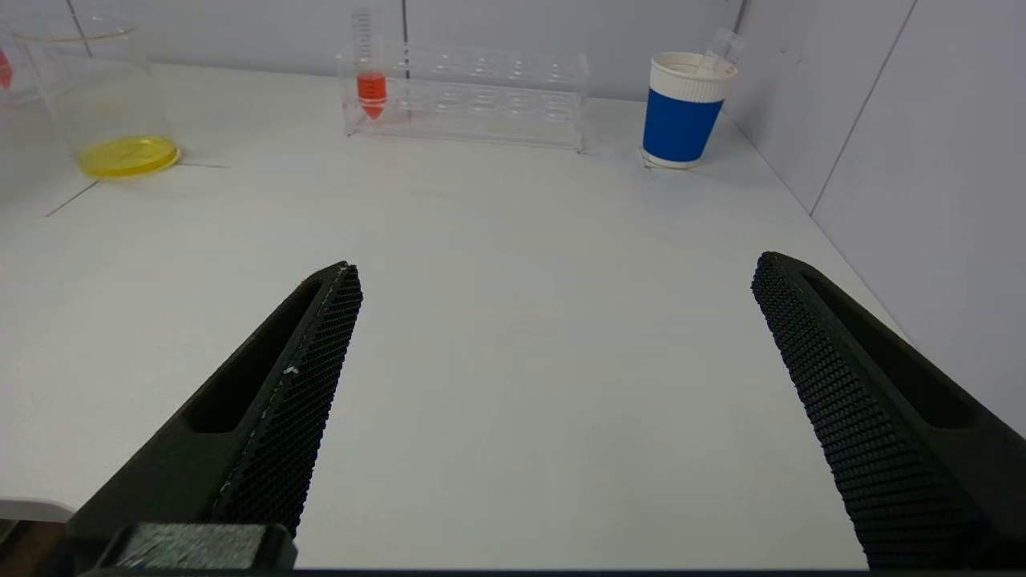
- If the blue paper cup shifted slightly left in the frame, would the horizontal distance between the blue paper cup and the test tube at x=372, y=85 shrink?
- Yes
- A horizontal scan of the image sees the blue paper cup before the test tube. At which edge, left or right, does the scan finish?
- Left
